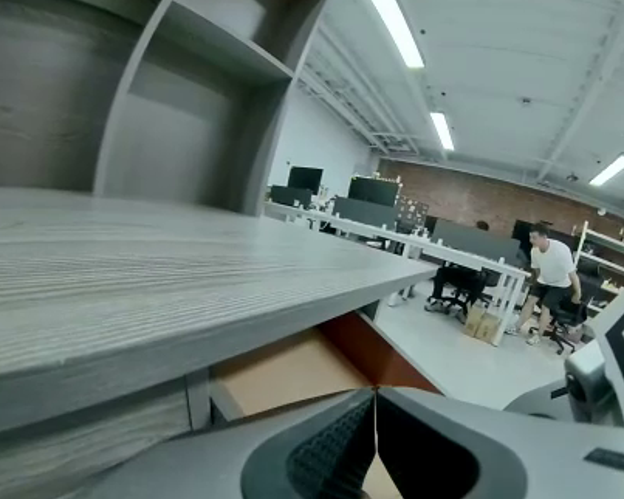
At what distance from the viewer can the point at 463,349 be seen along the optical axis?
61.73 inches

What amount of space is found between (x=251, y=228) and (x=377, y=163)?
530.8 cm

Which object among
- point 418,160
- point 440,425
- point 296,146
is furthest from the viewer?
point 418,160

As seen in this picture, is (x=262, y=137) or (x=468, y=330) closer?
(x=262, y=137)

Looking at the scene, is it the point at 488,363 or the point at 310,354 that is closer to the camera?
the point at 310,354

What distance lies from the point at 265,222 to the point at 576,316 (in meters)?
3.562

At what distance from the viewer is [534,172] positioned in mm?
3133

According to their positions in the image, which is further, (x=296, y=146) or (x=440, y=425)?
(x=296, y=146)

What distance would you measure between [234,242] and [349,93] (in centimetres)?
419.1

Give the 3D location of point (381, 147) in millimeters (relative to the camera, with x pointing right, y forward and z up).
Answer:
(1370, 4580, 2153)

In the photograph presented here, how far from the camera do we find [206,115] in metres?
0.433

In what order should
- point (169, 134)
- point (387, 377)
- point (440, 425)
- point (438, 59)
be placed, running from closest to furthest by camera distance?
1. point (440, 425)
2. point (387, 377)
3. point (169, 134)
4. point (438, 59)

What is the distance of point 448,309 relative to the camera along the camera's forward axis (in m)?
2.463

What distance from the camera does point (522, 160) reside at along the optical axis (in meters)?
3.086

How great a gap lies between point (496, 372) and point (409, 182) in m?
4.238

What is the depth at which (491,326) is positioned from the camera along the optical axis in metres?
1.726

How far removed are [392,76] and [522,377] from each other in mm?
3777

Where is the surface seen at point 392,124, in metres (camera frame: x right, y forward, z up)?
(1.359, 3.864, 2.311)

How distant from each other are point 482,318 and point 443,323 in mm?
415

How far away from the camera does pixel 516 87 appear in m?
1.787

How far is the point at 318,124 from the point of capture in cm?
395.5

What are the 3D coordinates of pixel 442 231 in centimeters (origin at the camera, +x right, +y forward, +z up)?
(122.2, 200.0, 19.2)

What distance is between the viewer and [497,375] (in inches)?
47.36
